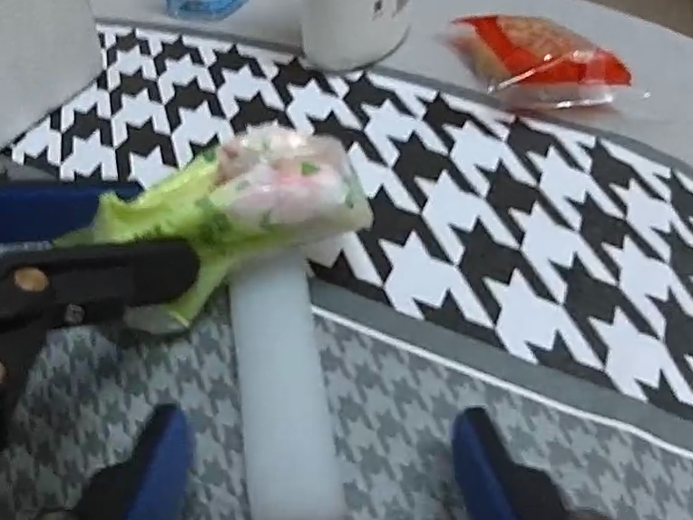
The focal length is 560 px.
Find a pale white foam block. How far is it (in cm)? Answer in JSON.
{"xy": [296, 485], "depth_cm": 12.1}
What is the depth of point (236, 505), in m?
0.13
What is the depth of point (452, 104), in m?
0.23
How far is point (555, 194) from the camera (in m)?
0.19
